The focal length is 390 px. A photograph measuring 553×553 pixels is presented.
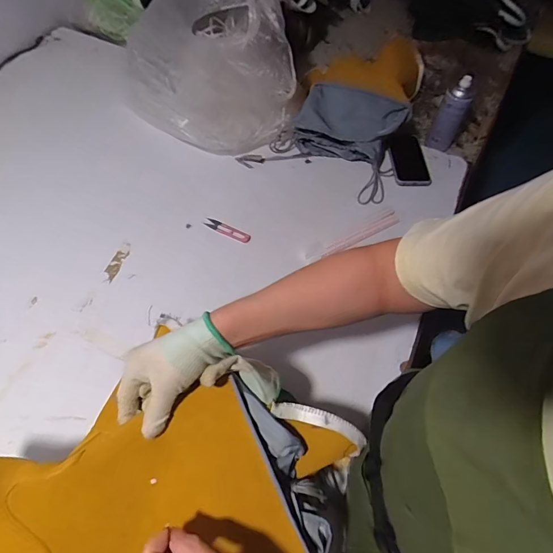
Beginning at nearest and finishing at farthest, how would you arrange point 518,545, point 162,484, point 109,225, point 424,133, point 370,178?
point 518,545
point 162,484
point 109,225
point 370,178
point 424,133

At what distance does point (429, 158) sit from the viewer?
0.907m

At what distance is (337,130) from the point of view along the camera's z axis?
82.2 centimetres

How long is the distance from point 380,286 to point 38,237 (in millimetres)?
693

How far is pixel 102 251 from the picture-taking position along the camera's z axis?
0.763 metres

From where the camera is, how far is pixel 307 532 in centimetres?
40.8

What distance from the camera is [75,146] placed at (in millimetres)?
846

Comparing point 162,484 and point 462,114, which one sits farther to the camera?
point 462,114

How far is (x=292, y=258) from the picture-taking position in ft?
2.537

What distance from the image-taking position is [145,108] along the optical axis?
876 mm

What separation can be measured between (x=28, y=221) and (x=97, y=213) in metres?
0.140

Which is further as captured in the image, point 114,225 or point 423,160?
point 423,160

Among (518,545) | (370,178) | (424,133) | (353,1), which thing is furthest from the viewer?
(353,1)

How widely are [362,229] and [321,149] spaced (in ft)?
0.742

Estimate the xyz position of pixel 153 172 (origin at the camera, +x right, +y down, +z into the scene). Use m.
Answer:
(-0.266, -0.224, 0.843)

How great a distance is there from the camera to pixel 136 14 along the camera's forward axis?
1.101m

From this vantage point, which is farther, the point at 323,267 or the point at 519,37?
the point at 519,37

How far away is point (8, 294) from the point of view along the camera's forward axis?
71.3cm

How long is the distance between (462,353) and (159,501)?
0.313 metres

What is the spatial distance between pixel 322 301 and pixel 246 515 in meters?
0.226

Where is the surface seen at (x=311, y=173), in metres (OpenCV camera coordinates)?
(0.081, -0.235, 0.889)

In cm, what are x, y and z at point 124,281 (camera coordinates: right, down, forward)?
(-28.7, 1.0, 73.6)

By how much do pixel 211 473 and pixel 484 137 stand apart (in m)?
1.069
